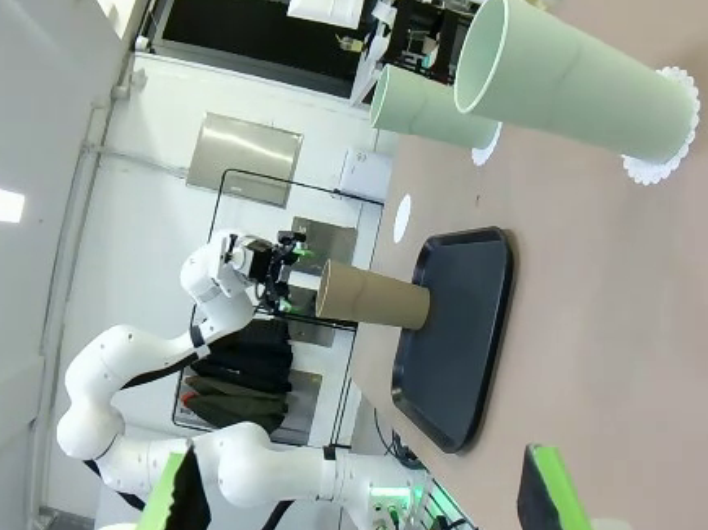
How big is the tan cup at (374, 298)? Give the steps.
Real size ≈ 16.4 cm
Endpoints: (320, 288), (429, 309)
Apparent size = sqrt((429 - 320)^2 + (309 - 288)^2) = 111 px
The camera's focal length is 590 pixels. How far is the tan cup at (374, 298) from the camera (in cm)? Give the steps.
Distance from the camera = focal length * real size / apparent size = 590 * 16.4 / 111 = 87.2 cm
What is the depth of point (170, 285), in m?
4.405
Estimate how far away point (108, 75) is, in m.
3.994
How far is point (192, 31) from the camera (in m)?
4.311
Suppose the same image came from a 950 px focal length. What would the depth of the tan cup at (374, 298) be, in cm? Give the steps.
Distance from the camera = focal length * real size / apparent size = 950 * 16.4 / 111 = 140.4 cm
